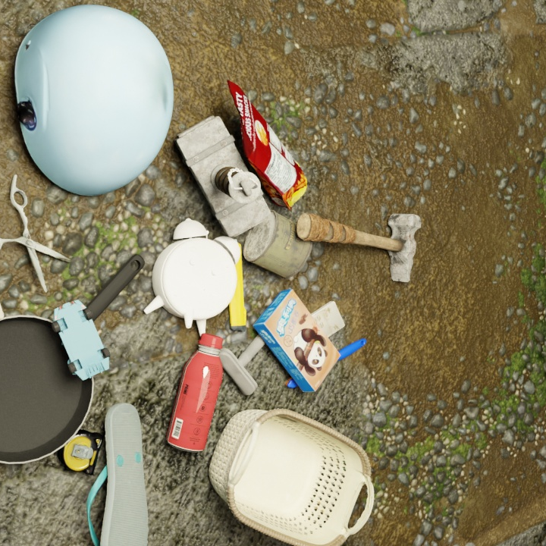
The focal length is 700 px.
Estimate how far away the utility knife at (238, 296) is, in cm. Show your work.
Edges: (234, 239), (240, 330)
True span parallel to the image plane ≈ 14.7 cm
Apparent span = √((240 - 234)² + (330 - 239)²) = 91 px
Distance = focal length × true span / apparent span = 700 × 14.7 / 91 = 113.1 cm
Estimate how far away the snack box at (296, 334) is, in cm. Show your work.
Edges: (267, 307), (327, 374)
True span parallel to the image plane ≈ 14.9 cm
Apparent span = √((327 - 267)² + (374 - 307)²) = 90 px
Distance = focal length × true span / apparent span = 700 × 14.9 / 90 = 115.9 cm
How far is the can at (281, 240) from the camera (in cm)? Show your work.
Edges: (248, 231), (308, 258)
True span parallel to the image plane ≈ 10.5 cm
Apparent span = √((308 - 248)² + (258 - 231)²) = 66 px
Distance = focal length × true span / apparent span = 700 × 10.5 / 66 = 111.4 cm
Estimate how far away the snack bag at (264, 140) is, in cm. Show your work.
Edges: (227, 83), (306, 190)
True span parallel to the image plane ≈ 20.5 cm
Apparent span = √((306 - 227)² + (190 - 83)²) = 133 px
Distance = focal length × true span / apparent span = 700 × 20.5 / 133 = 107.9 cm
